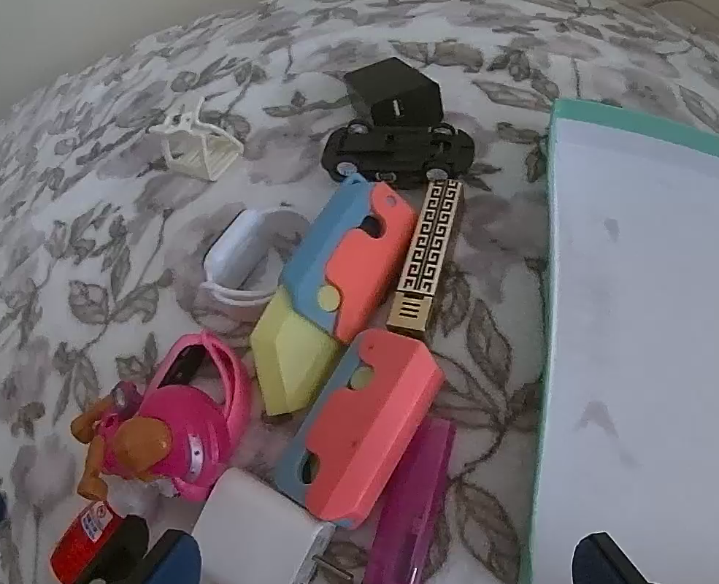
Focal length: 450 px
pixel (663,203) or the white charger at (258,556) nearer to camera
the white charger at (258,556)
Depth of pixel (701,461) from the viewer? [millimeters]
132 mm
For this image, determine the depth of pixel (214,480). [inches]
5.7 in
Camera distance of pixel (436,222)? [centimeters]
19.4 cm
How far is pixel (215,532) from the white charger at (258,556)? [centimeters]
1.9 cm
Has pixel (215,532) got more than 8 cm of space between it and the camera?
yes
